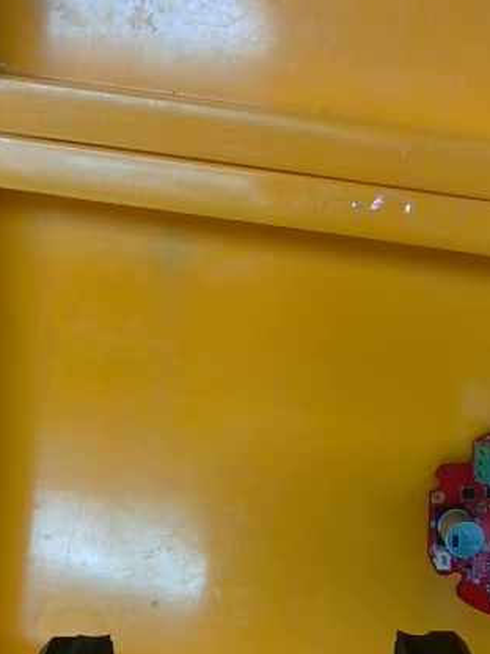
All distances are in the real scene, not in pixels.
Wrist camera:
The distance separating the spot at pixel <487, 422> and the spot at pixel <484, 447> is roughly 1cm.
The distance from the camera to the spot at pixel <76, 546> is 29cm.
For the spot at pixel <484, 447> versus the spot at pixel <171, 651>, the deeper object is the spot at pixel <171, 651>.
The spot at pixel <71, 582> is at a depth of 30cm.
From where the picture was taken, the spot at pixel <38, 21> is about 23cm away.
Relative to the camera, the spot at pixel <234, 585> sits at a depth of 29cm.
